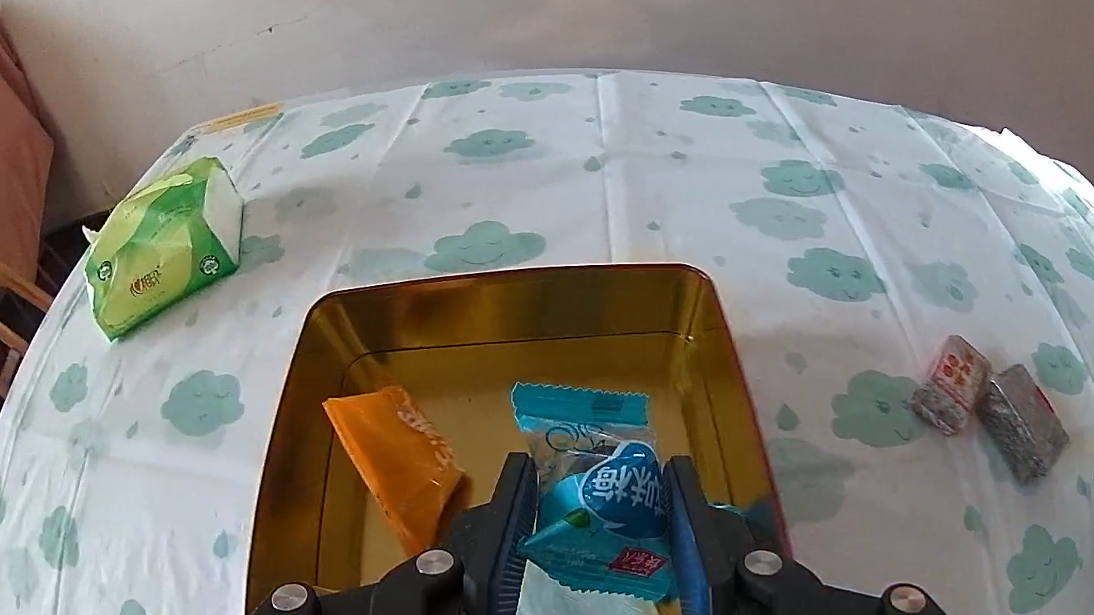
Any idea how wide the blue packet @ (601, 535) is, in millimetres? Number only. 28
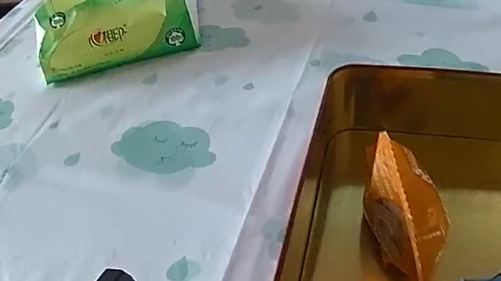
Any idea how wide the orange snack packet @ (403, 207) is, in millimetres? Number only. 34
